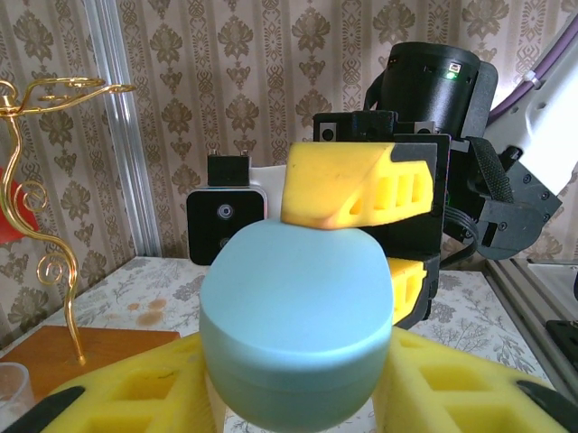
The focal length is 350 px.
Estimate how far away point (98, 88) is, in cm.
66.7
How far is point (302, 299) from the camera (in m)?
0.067
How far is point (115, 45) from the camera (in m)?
0.686
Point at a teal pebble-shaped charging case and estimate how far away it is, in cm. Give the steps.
Position in the image: (298, 298)
Opposite edges: (199, 317), (389, 338)
Span in pixels = √((389 − 199)² + (338 − 317)²) = 191 px
Real span ≈ 3.5 cm
Depth = focal length × real span / span in pixels = 350 × 3.5 / 191 = 6.4 cm
